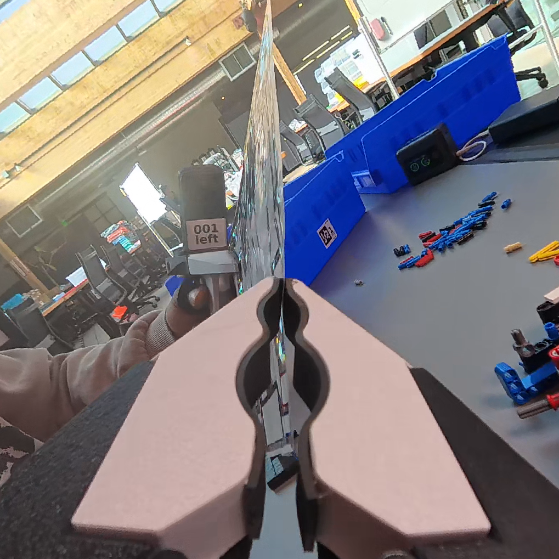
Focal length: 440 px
what's the gap in depth from the spot at x=456, y=442 to the spot at x=271, y=171
1) 8.9 cm 2) 4.5 cm 3) 34.4 cm 4) 17.5 cm

1

The spot at x=367, y=72 is how far from the camera?
1) 452.8 cm 2) 725.5 cm

1

Give the depth of the spot at x=215, y=483 relative to the camera.
1) 6.7 cm 2) 4.7 cm

1

For this image, determine the depth of the spot at x=105, y=326.
1) 1579.6 cm 2) 268.3 cm 3) 484.5 cm 4) 874.8 cm

3

Out of the spot at x=64, y=331 and the spot at x=233, y=470, which is closer in?
1) the spot at x=233, y=470 2) the spot at x=64, y=331

1

